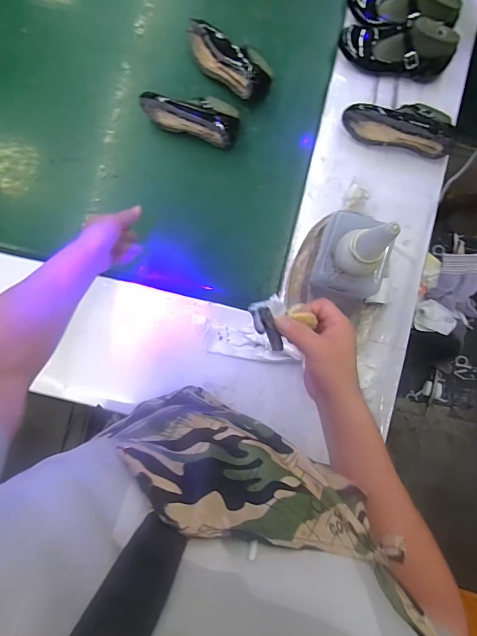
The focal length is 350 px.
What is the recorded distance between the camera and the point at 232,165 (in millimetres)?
750

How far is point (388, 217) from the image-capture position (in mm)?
658

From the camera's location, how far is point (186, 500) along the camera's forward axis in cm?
21.9

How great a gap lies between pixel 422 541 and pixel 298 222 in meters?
0.523

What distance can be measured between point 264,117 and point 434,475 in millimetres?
1448

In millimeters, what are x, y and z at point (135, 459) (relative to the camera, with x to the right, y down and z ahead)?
(-71, 98, 242)

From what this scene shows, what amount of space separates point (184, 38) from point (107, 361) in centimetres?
71.5

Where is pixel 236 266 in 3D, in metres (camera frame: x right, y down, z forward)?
(-0.006, -0.122, 0.833)

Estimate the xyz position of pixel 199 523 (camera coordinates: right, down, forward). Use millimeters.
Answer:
(-23, 120, 204)

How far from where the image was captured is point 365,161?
0.673m

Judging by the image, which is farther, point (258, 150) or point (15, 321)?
point (258, 150)

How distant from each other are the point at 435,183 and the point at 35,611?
2.592 feet

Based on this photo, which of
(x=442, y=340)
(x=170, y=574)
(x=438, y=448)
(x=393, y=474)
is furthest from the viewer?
(x=438, y=448)

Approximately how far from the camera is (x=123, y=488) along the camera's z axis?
214 millimetres

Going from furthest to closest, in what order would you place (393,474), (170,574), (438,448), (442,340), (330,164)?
(438,448) > (442,340) > (330,164) > (393,474) > (170,574)

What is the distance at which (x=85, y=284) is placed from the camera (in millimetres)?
501

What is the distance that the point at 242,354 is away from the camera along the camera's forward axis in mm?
656

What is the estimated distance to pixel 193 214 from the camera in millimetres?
781

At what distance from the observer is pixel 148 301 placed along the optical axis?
0.674 meters

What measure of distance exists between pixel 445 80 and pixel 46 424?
1358 mm

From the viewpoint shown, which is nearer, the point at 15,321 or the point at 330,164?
the point at 15,321

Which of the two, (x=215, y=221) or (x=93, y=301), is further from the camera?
(x=215, y=221)

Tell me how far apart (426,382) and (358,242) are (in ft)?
1.401
